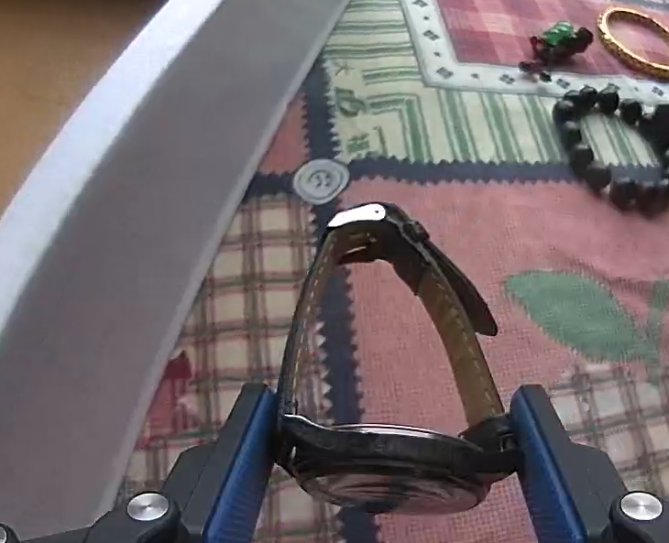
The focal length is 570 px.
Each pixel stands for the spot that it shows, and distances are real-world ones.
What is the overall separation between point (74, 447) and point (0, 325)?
5.5cm

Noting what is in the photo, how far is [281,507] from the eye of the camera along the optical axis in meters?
0.165

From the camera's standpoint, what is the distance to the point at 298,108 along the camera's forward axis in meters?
0.251

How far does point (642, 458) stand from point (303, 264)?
147 mm

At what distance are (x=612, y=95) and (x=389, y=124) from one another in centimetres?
12.5

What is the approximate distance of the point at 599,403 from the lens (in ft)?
0.621

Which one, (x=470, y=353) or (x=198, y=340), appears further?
(x=198, y=340)

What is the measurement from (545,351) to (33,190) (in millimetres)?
175

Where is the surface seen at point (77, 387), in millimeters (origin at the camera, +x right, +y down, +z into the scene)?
(-63, 29, 127)

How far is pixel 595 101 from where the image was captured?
26.5cm

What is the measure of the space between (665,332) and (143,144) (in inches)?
8.05

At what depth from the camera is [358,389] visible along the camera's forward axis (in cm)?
18.7

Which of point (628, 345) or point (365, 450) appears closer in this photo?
point (365, 450)

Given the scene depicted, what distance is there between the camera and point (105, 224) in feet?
0.397

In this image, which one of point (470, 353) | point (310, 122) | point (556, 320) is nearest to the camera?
point (470, 353)

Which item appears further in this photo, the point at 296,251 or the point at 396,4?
the point at 396,4

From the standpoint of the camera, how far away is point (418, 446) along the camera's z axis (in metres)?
0.098

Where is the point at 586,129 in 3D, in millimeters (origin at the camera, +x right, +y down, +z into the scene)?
(126, -72, 259)

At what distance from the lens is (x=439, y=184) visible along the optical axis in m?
0.233

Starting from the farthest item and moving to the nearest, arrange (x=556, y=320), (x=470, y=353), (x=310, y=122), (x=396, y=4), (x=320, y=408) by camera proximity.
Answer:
(x=396, y=4) → (x=310, y=122) → (x=556, y=320) → (x=320, y=408) → (x=470, y=353)

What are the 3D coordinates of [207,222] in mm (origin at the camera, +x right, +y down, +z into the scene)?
(-45, -17, 195)

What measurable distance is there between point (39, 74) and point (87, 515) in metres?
0.219

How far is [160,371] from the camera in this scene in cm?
18.5
